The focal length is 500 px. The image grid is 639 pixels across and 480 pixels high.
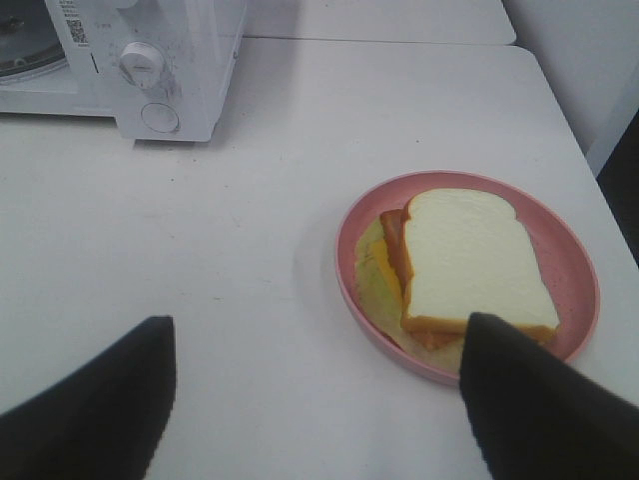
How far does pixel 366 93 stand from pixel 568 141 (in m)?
0.240

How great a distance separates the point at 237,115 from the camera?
1.939 ft

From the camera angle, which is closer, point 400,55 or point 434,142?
point 434,142

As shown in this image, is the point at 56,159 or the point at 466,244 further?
the point at 56,159

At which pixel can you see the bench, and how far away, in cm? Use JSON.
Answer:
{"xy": [250, 259], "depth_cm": 44.3}

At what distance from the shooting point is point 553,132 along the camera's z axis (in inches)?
22.83

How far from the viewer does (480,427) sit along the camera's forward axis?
0.363ft

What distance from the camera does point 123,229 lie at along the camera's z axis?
0.466m

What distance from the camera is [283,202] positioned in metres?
0.494

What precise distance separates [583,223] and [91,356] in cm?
44.9

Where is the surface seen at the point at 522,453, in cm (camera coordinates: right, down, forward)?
(3.8, 4.3, 9.3)

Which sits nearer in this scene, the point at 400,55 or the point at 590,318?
the point at 590,318

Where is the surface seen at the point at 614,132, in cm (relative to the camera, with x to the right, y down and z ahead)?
(33.5, -9.9, 57.2)

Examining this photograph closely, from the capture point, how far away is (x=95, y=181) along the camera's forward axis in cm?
50.8

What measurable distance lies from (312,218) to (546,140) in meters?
0.293

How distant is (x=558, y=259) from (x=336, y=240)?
190mm

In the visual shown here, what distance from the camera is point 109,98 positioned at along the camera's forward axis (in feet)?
1.615

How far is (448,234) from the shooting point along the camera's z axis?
0.400m
